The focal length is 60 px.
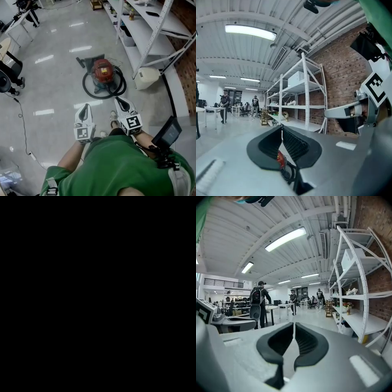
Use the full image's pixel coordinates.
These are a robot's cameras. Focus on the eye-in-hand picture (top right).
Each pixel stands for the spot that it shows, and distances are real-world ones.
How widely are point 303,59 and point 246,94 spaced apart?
6024 millimetres

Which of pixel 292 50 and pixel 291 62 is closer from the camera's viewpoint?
pixel 292 50

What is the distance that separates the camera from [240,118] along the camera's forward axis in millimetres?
2918

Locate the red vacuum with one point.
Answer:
[280,159]

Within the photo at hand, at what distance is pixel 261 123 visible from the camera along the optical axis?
106.84 inches

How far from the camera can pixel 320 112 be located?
140.9cm

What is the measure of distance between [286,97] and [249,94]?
4.549 metres

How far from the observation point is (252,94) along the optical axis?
5.010m

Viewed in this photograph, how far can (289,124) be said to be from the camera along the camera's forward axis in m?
1.316

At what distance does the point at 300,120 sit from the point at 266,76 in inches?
135.59

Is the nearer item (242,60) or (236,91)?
(242,60)

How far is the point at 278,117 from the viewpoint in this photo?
2.076 meters

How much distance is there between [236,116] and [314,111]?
495.8 centimetres

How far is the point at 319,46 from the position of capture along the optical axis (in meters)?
1.328

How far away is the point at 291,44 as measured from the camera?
1.572 m

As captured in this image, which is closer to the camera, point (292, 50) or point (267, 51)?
point (292, 50)

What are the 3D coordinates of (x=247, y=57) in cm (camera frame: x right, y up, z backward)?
(-181.0, 168.4, -170.0)

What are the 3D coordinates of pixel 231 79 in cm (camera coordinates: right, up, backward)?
(-469.0, 145.3, -305.4)
